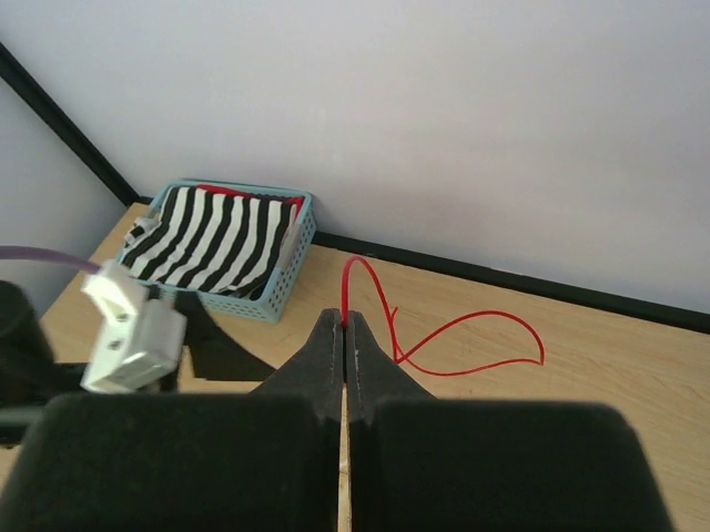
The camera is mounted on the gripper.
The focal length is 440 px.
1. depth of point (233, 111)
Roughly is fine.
Roughly 60 centimeters.
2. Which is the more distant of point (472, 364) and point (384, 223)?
I think point (384, 223).
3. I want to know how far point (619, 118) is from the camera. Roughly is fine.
The camera is 39 centimeters from point (619, 118).
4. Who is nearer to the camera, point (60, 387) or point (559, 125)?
Point (60, 387) is closer to the camera.
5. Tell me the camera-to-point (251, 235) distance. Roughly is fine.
About 70 centimeters.
